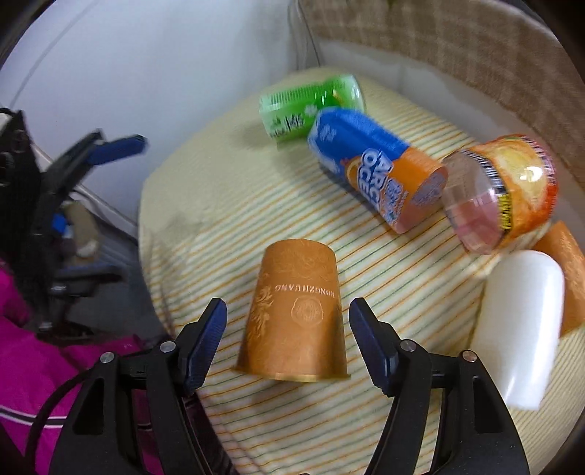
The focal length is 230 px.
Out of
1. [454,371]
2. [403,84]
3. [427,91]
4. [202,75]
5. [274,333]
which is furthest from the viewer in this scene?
[202,75]

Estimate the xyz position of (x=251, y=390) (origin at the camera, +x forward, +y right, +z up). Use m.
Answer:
(0.151, -0.030, -0.118)

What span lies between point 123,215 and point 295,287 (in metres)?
0.566

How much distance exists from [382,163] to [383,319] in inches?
4.41

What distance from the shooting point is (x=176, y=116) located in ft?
1.209

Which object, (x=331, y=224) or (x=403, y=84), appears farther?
(x=403, y=84)

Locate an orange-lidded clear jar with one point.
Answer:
[501, 194]

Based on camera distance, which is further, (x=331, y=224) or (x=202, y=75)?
(x=202, y=75)

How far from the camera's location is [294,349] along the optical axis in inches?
3.98

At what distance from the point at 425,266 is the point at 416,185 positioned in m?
0.070

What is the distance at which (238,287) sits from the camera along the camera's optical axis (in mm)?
196

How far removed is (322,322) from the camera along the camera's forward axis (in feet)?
0.373

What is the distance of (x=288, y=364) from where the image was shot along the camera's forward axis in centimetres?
9.6

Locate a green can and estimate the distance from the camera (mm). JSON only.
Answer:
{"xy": [311, 104], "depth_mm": 210}

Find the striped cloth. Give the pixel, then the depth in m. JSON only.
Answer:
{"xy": [227, 227], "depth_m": 0.232}

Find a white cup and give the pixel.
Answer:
[519,329]

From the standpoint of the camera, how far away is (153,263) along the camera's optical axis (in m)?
0.252

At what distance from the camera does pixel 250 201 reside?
9.33 inches

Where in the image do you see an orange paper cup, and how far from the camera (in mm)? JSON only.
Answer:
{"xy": [294, 314], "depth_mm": 113}

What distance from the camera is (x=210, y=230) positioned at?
23.7 centimetres

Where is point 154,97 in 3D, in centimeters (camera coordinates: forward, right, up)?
(31.1, -26.2, 28.5)

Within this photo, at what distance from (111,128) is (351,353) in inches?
20.92
